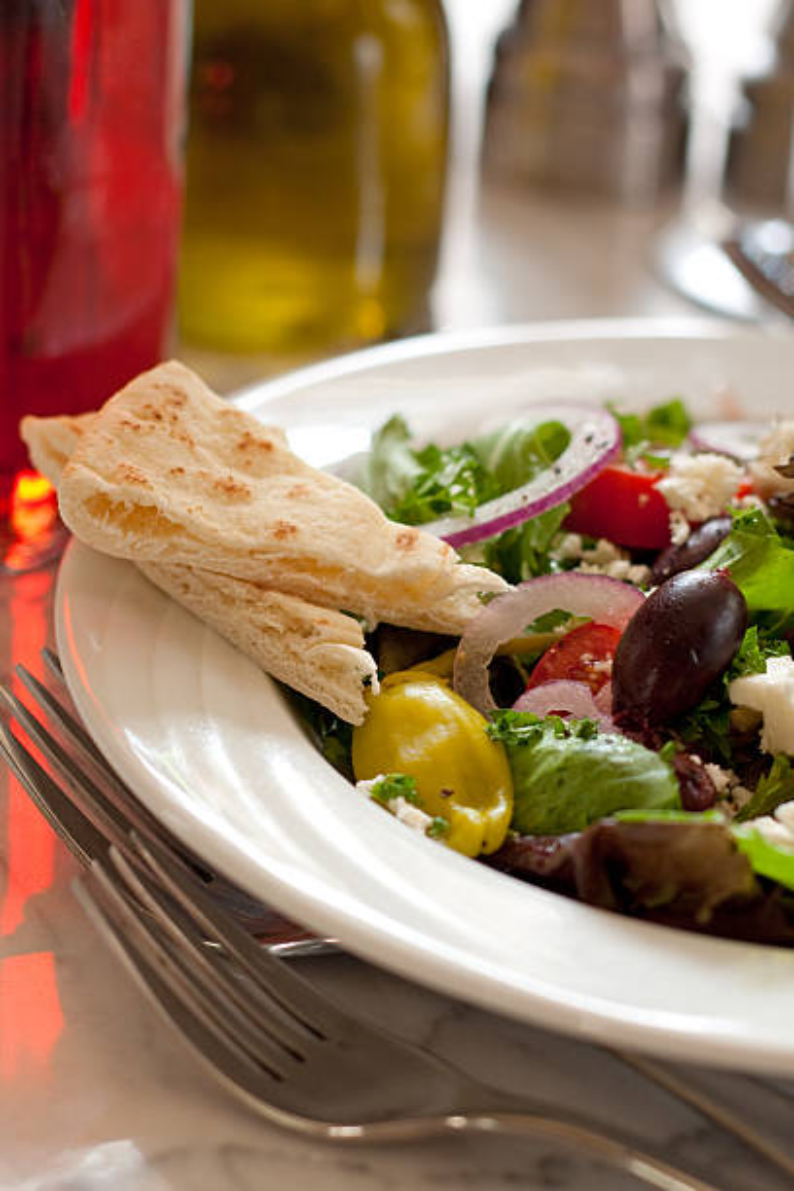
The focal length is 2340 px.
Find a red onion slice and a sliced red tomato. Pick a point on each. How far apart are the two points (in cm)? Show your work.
Red onion slice: pixel (549, 481), depth ≈ 45.1 cm
Sliced red tomato: pixel (621, 508), depth ≈ 46.1 cm
Difference across the image ≈ 1.6 cm
Depth difference = 46.1 - 45.1 = 1.0 cm
Distance = sqrt(difference across the image^2 + depth difference^2) = sqrt(1.6^2 + 1.0^2) = 1.9 cm
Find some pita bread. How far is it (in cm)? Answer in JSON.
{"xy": [250, 510], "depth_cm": 40.9}
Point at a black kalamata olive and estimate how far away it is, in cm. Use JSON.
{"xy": [676, 647], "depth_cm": 38.8}
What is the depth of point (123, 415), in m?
0.418
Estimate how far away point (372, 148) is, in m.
0.586
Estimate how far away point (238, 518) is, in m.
0.406
